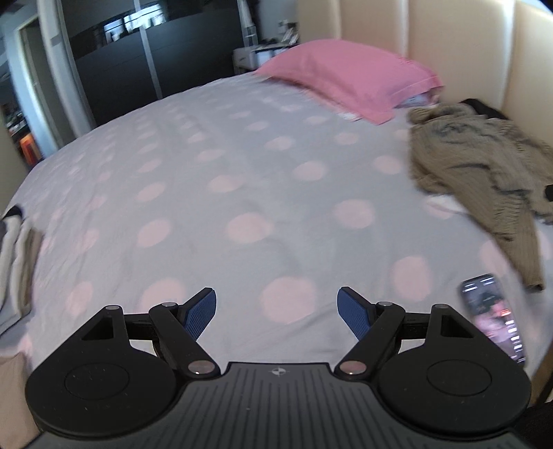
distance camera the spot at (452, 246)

14.1 in

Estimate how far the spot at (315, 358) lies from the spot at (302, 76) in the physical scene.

40.5 in

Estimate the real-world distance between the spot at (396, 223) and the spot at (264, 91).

36.5 in

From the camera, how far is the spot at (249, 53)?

62.1 in

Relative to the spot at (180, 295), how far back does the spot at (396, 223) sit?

2.2 in

